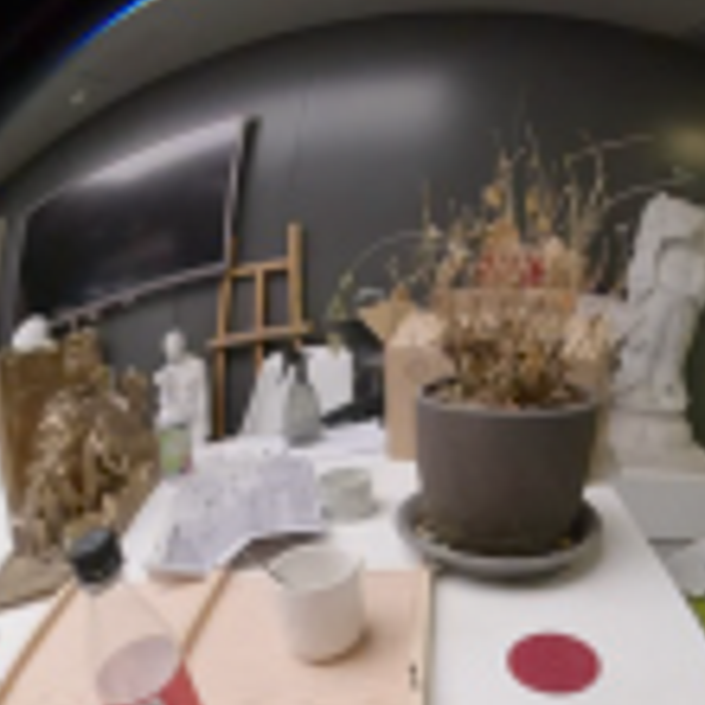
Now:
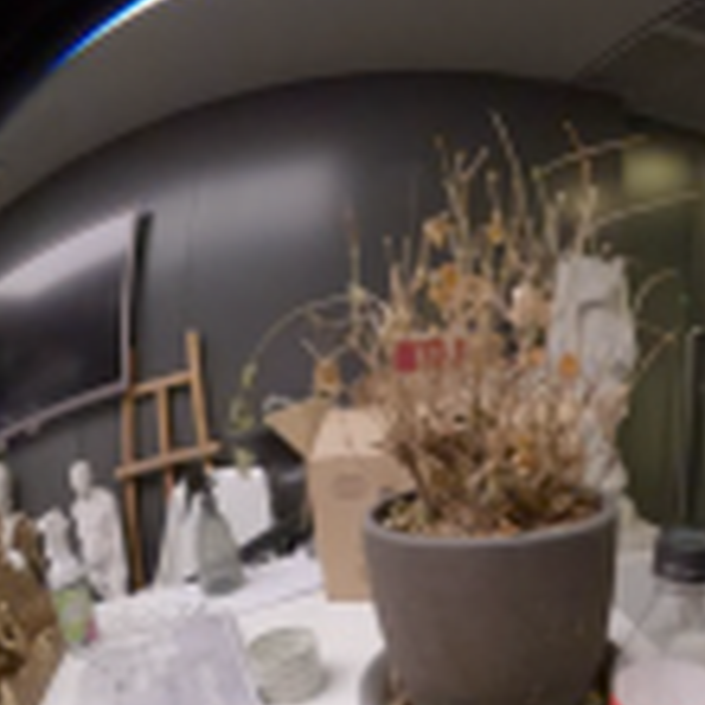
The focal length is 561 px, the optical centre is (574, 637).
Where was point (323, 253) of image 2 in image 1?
[427, 165]
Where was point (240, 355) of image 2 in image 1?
[339, 248]
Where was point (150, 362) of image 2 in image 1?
[251, 247]
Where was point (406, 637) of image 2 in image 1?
[432, 475]
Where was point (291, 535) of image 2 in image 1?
[367, 408]
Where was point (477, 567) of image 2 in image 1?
[483, 427]
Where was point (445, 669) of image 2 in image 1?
[455, 497]
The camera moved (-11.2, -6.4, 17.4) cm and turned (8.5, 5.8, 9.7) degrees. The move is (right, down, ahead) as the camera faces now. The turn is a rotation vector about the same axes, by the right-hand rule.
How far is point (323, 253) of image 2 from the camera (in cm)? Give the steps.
Same point in image 1: (427, 165)
Lens distortion: too large to triangulate
Estimated depth: about 173.8 cm
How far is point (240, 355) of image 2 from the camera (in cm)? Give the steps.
Same point in image 1: (339, 248)
Lens distortion: too large to triangulate
Estimated depth: about 179.2 cm
